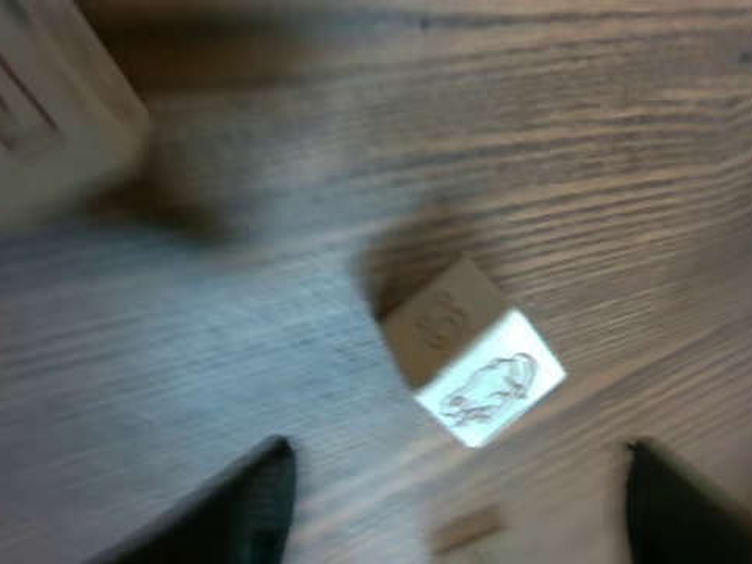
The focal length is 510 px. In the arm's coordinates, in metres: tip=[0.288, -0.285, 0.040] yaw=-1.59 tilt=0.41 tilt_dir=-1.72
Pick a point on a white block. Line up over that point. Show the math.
White block: at (478, 365)
Where the gripper would land: (402, 381)
Error right in the picture ≈ 0.016 m
Error up in the picture ≈ 0.004 m
Picture right, in the arm's axes = (cos(yaw), sin(yaw)) = (cos(-1.59), sin(-1.59)) = (-0.019, -1.000)
Picture up, in the arm's axes = (-sin(yaw), cos(yaw)) = (1.000, -0.019)
Move = error right × picture right + error up × picture up = 0.016 × (-0.019, -1.000) + 0.004 × (1.000, -0.019) = (0.004, -0.016) m
New position = tip + move = (0.288, -0.285) + (0.004, -0.016) = (0.292, -0.301) m
Length of the move = √(0.004² + (-0.016)²) = 0.016 m
Lined up before moving (within 0.02 m)? 0.016 < 0.02, so yes
